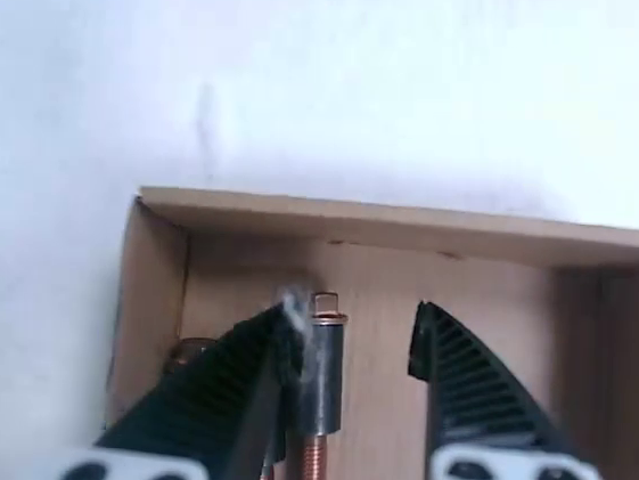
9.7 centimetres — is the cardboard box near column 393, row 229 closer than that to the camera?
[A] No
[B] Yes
A
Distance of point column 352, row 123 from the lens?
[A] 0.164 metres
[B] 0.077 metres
A
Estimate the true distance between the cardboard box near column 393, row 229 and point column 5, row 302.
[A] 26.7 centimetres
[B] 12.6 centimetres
B
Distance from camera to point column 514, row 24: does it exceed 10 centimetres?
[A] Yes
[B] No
A
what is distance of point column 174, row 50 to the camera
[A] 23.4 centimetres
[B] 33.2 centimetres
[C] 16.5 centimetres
C
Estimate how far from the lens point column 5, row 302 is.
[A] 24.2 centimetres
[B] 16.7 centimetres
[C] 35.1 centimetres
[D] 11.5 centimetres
B
